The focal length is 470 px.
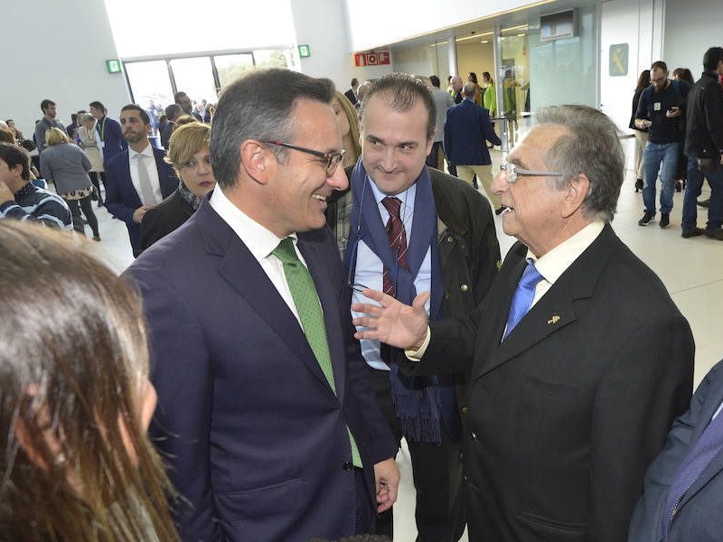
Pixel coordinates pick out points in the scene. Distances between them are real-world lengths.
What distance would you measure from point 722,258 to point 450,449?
14.3ft

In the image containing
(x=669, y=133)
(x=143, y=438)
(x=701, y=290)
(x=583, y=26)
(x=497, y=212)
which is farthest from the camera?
(x=583, y=26)

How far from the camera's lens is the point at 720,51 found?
5.04 m

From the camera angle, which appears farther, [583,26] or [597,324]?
[583,26]

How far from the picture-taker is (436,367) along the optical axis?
167 centimetres

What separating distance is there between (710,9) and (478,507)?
31.1 ft

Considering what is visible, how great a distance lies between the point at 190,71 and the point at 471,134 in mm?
13414

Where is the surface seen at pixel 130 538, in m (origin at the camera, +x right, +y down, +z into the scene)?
(-0.26, 0.30, 0.52)

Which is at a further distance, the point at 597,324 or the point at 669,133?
the point at 669,133

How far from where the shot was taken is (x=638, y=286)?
1215 millimetres

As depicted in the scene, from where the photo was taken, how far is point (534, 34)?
10.2 meters

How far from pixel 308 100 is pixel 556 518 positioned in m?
1.37

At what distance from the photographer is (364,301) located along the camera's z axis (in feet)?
6.83

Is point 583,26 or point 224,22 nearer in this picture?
point 583,26

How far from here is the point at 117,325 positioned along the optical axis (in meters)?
0.51

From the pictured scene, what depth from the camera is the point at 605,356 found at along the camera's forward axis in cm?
118

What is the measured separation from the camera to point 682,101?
5.96 metres

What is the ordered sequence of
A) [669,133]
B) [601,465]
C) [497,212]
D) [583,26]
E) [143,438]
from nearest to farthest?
[143,438], [601,465], [669,133], [497,212], [583,26]

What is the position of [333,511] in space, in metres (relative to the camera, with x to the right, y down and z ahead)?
(-0.08, 0.69, 1.34)

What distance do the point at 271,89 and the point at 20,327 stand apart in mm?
1018

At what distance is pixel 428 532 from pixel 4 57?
55.3ft

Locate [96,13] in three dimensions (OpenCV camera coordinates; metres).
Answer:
(-7.97, -7.75, 14.09)

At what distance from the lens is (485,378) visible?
1404 mm
